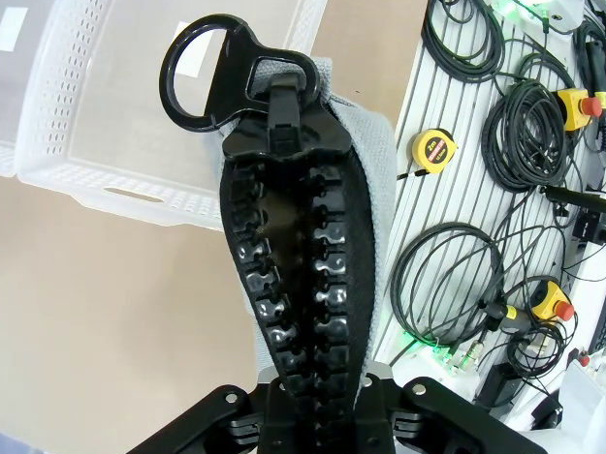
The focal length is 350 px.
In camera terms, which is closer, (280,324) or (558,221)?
(280,324)

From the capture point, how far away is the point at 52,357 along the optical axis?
332 millimetres

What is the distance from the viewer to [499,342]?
0.651 m

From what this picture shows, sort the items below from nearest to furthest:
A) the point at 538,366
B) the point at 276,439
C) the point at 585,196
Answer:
the point at 276,439 < the point at 585,196 < the point at 538,366

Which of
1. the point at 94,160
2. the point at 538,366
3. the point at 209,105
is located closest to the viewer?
the point at 209,105

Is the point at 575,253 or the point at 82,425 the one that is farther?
the point at 575,253

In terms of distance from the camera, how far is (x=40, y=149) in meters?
0.233

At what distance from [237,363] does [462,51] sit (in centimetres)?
56.9

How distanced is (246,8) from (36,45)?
0.221m

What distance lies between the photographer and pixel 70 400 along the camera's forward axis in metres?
0.350

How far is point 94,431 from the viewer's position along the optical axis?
14.51 inches

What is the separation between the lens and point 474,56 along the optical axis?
0.481 m

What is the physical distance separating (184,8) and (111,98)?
0.359 ft

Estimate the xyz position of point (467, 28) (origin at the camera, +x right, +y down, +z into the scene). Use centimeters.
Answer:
(27.4, -33.2, 47.3)

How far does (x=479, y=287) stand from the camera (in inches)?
23.78

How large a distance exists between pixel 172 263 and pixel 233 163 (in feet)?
0.897

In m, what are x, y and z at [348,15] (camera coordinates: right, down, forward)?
(0.046, -0.214, 0.309)

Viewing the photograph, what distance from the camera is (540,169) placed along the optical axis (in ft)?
1.774

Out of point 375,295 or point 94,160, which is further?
point 94,160

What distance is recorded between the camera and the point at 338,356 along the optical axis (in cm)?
8.9

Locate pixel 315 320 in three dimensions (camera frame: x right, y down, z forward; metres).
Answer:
(0.003, 0.025, 0.090)

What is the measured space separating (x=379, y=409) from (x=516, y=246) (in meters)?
0.640

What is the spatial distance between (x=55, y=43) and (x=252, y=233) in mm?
265
